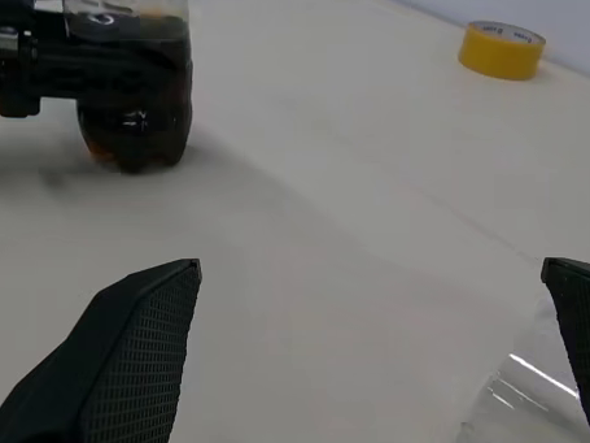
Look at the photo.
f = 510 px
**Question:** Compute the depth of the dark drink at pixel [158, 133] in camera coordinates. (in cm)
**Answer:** 30.1 cm

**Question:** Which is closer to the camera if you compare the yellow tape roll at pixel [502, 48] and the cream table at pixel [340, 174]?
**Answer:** the cream table

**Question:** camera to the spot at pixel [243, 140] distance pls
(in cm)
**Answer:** 36.3 cm

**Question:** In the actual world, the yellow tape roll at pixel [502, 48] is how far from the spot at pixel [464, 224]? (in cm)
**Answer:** 30.1 cm

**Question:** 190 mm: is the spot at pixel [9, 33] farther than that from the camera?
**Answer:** yes

